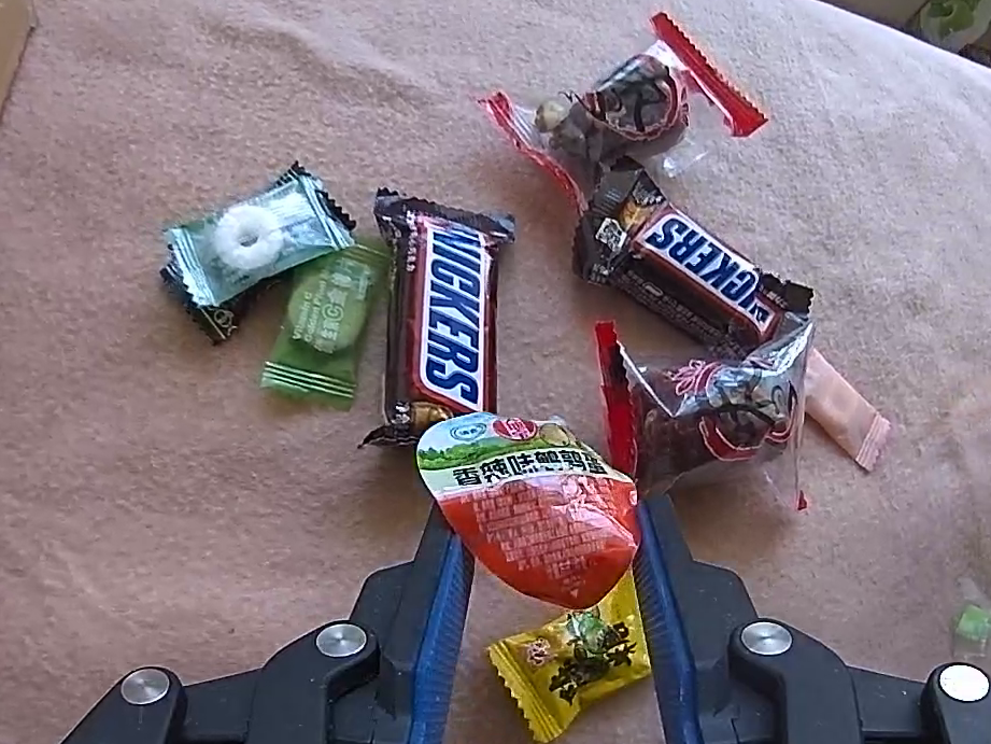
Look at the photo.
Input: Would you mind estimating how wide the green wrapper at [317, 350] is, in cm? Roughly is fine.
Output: Roughly 2 centimetres.
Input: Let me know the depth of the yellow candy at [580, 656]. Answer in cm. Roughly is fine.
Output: Roughly 15 centimetres from the viewpoint.
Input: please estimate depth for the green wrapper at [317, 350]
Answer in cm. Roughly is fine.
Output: Approximately 16 centimetres.
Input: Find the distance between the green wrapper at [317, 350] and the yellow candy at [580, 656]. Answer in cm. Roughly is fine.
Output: Close to 10 centimetres.
